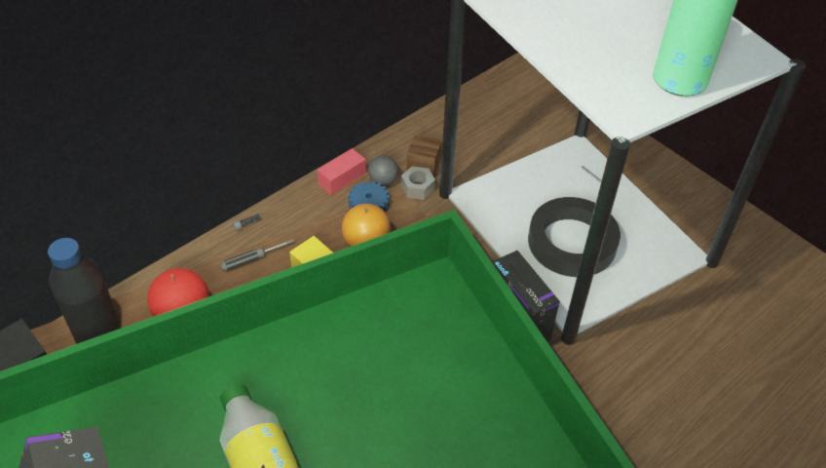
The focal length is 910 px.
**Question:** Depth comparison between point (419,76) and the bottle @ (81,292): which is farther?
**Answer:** Point (419,76)

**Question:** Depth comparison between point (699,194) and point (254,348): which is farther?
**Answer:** Point (699,194)

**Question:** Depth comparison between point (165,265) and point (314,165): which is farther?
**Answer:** Point (314,165)

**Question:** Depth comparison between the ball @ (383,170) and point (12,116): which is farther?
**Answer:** Point (12,116)

